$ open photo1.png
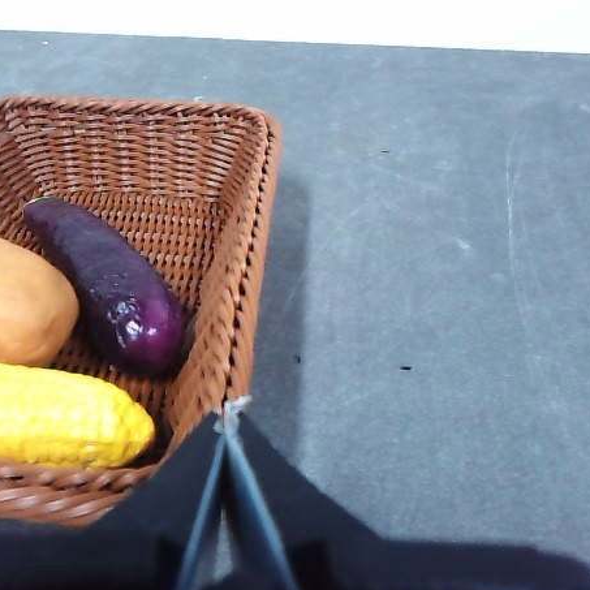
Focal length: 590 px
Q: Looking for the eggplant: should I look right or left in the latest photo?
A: Left.
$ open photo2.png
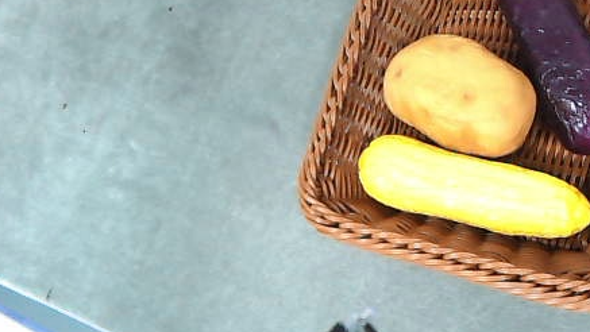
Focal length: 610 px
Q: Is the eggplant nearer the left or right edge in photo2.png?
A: Right.
